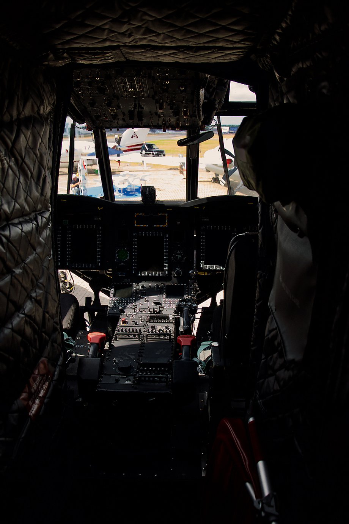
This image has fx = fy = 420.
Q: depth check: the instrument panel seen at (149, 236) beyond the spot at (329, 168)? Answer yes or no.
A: Yes.
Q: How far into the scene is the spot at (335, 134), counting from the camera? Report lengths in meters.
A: 1.227 meters.
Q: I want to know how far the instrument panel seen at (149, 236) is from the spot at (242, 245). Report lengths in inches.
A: 60.6 inches.
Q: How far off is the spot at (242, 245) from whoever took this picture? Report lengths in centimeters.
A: 192.9 centimeters.
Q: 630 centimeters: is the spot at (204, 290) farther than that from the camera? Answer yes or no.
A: No.
